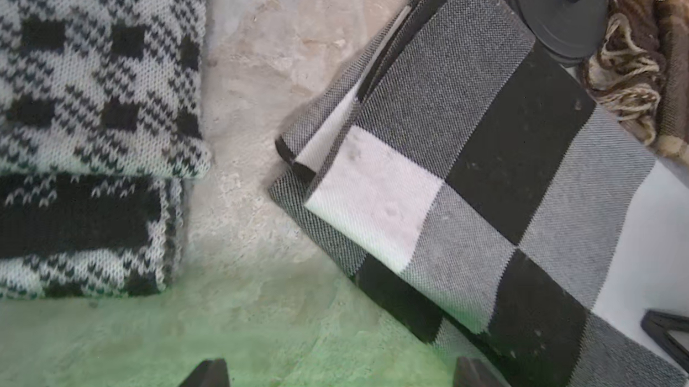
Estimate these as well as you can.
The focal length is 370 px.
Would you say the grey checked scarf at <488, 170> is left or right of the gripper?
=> Right.
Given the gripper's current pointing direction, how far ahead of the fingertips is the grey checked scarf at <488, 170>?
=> About 17.9 cm.
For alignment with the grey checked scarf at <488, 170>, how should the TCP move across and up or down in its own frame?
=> 10.4 cm right, 4.8 cm down.
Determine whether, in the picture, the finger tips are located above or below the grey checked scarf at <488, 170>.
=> Below.
